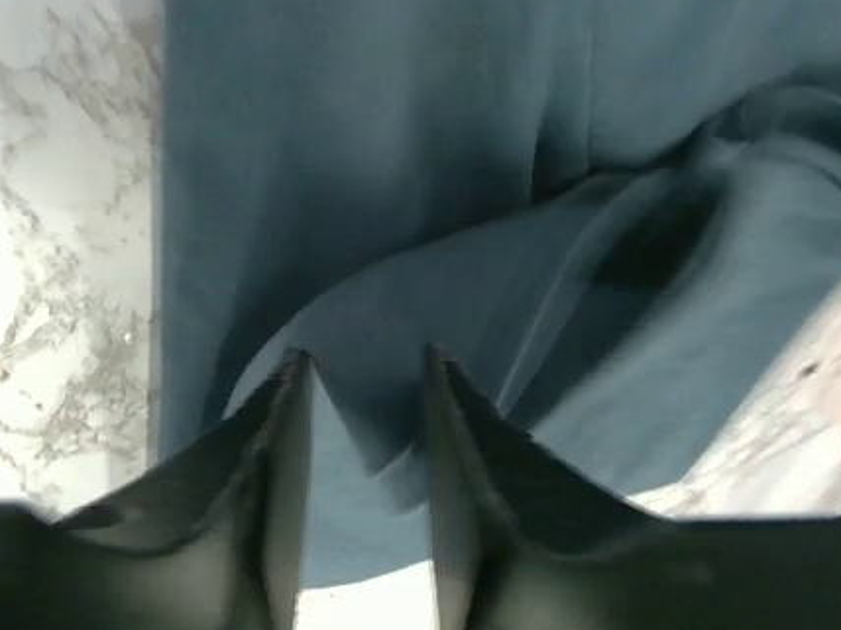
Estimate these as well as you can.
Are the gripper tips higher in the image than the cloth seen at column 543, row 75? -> No.
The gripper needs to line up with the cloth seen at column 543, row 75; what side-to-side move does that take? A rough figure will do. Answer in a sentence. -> The lateral move that lines the hand up with the cloth is 4 centimetres right.
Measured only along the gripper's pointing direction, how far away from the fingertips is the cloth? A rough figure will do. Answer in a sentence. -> In the pointing direction, the distance still to close between the jaws and the cloth is 7 centimetres.
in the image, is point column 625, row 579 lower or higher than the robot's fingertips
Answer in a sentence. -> In the image, point column 625, row 579 appears lower than the robot's fingertips.
